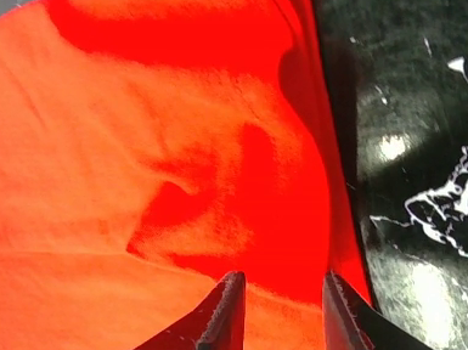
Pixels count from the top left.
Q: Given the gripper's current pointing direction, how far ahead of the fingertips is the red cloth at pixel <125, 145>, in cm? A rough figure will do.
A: About 6 cm
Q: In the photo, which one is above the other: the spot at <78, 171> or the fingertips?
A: The spot at <78, 171>
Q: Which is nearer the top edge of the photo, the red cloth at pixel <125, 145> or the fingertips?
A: The red cloth at pixel <125, 145>
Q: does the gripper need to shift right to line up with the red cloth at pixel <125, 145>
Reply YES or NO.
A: NO
